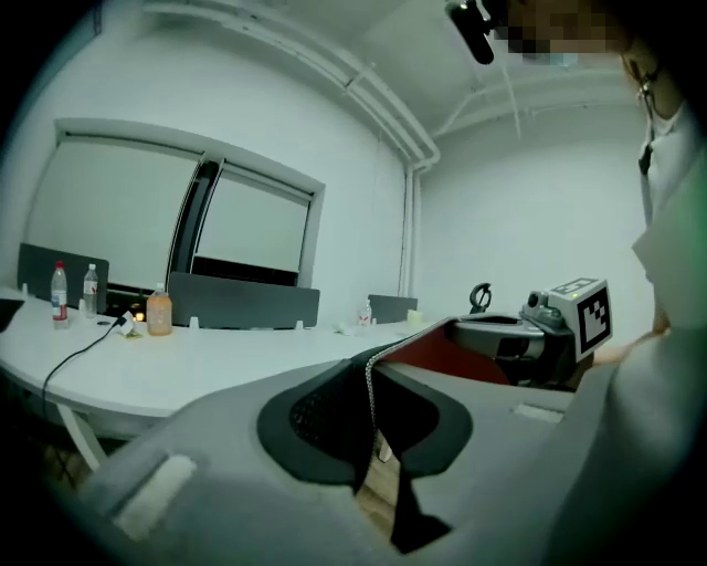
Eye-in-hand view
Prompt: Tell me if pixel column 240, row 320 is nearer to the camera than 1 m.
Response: yes

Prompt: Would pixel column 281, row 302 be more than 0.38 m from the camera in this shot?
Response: yes

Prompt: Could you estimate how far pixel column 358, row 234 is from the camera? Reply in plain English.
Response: Looks like 1.351 m.

